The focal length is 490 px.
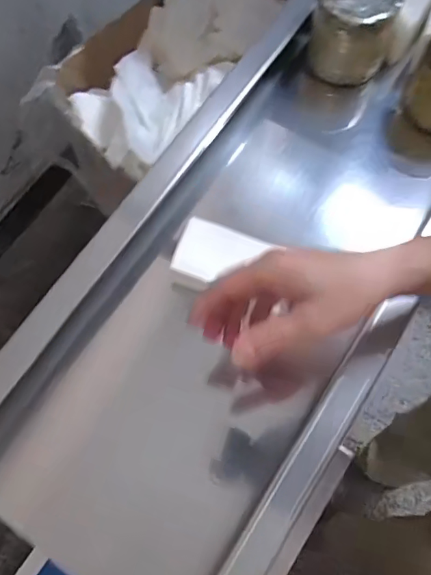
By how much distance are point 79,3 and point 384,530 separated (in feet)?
5.121

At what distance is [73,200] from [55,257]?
18.5 cm

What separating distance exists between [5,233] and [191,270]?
1.123 meters

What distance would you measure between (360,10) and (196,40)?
1.243 ft

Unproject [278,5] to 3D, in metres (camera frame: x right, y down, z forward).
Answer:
(0.108, -0.483, 0.854)

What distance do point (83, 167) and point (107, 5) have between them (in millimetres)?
808

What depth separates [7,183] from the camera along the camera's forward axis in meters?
1.376

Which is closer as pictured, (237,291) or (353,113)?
(237,291)

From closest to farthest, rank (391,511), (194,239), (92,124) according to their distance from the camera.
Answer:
(194,239) < (92,124) < (391,511)

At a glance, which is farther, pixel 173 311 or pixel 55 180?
pixel 55 180

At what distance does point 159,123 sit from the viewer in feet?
2.569

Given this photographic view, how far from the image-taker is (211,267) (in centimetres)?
50.0

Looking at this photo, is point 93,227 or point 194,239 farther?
point 93,227

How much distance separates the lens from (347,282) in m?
0.350

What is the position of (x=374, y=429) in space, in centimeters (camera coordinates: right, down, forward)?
(42.6, 38.1, 132.2)

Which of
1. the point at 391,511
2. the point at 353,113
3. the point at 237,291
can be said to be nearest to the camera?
the point at 237,291

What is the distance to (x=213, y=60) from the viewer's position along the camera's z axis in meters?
0.830

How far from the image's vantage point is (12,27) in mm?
1214

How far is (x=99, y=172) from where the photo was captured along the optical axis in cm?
87.7

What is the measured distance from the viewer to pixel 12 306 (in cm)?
146.7

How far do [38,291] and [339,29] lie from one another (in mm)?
1199

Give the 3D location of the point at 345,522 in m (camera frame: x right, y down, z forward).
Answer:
(0.211, 0.382, 0.798)

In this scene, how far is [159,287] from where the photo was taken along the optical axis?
0.624 m
